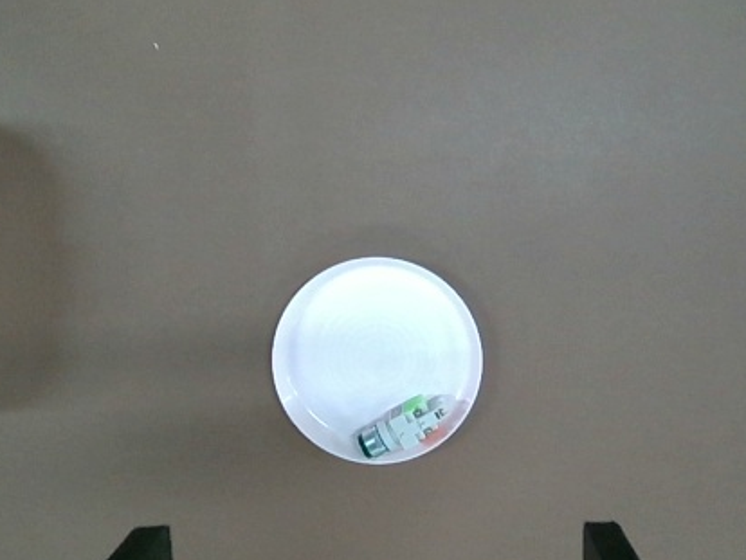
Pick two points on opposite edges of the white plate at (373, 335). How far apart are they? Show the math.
Physical size ≈ 18.4 cm
Edge pixels: (272, 361), (482, 361)
Size in pixels = 482 − 272 = 210 px
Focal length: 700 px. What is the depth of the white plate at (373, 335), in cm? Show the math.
Depth = focal length × physical size ÷ size in pixels = 700 × 18.4 ÷ 210 = 61.3 cm
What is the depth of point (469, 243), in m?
0.618
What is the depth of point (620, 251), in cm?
61.9
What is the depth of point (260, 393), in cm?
63.0
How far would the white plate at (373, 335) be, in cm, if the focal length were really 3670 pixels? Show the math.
Depth = focal length × physical size ÷ size in pixels = 3670 × 18.4 ÷ 210 = 321.6 cm
